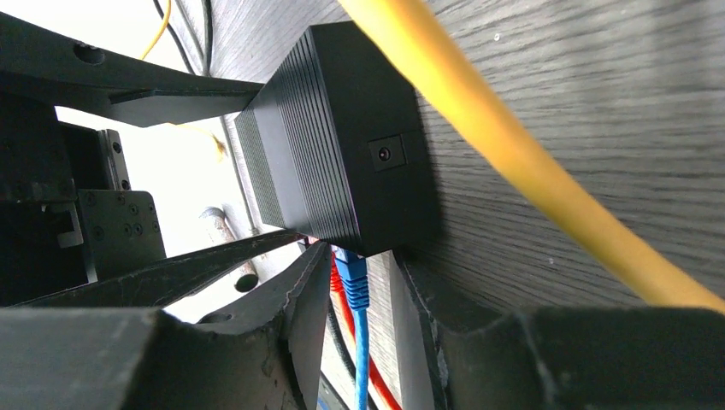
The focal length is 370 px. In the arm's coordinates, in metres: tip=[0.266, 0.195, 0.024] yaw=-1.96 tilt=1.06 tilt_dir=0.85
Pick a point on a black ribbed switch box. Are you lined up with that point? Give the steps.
Black ribbed switch box: pixel (331, 128)
Where the gripper would land if lowered vertically: (357, 248)
Error right in the picture ≈ 0.010 m (measured in the arm's xy plane; from this camera angle, the point appears left of the landing spot)
Error up in the picture ≈ 0.057 m
Picture right, in the arm's axes = (cos(yaw), sin(yaw)) = (cos(-1.96), sin(-1.96)) = (-0.379, -0.925)
Picture up, in the arm's axes = (-sin(yaw), cos(yaw)) = (0.925, -0.379)
Move = error right * picture right + error up * picture up = 0.010 * (-0.379, -0.925) + 0.057 * (0.925, -0.379) = (0.049, -0.031) m
New position = tip + move = (0.266, 0.195) + (0.049, -0.031) = (0.315, 0.164) m
Distance to move = sqrt(0.049^2 + (-0.031)^2) = 0.058 m
Lined up (within 0.02 m)? 0.058 >= 0.02, so no
